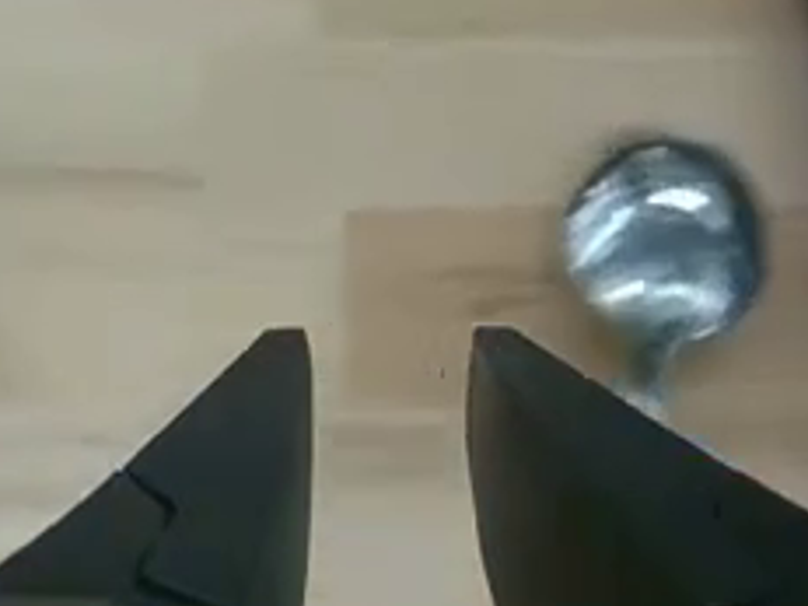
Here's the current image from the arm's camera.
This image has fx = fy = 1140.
The spoon has a depth from the camera of 22.5 centimeters.
Edge to edge, the spoon spans 4.1 centimeters.
